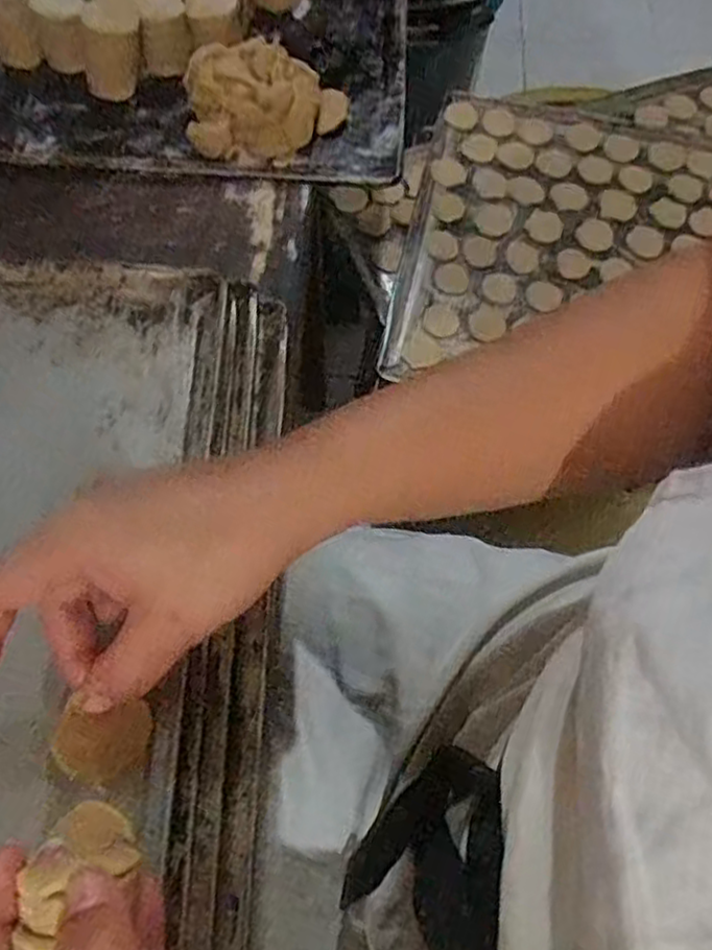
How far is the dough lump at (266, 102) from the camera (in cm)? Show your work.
Endpoints: (188, 102), (348, 102)
True size ≈ 9.4 cm
Size in pixels = 348 - 188 = 160 px
Focal length ≈ 750 px
Depth = focal length · true size / size in pixels = 750 · 9.4 / 160 = 44.1 cm
